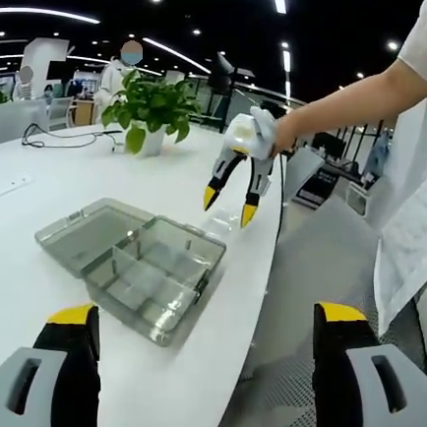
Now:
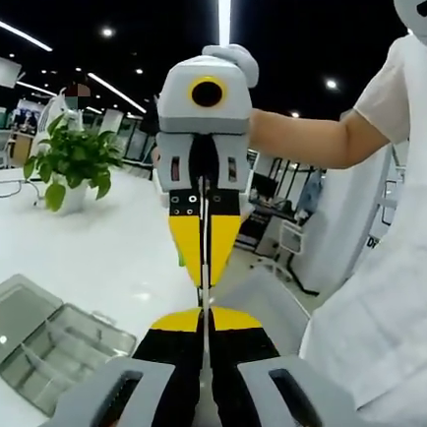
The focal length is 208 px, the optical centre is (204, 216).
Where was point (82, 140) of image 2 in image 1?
[159, 89]
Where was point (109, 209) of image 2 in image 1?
[186, 153]
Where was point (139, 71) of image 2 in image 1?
[196, 32]
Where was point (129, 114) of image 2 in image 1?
[191, 74]
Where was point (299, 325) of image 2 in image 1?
[371, 244]
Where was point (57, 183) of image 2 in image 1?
[137, 127]
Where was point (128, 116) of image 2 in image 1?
[190, 76]
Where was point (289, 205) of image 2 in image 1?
[356, 167]
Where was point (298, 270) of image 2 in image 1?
hidden
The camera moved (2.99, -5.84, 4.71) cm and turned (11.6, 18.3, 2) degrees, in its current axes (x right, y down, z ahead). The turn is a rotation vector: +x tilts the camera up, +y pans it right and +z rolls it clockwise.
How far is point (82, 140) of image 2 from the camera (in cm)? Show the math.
In image 1: (159, 89)
Lens distortion: too large to triangulate
Estimated depth ≈ 54.5 cm
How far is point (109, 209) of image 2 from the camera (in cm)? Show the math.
In image 1: (186, 153)
Lens distortion: too large to triangulate
Estimated depth ≈ 79.5 cm
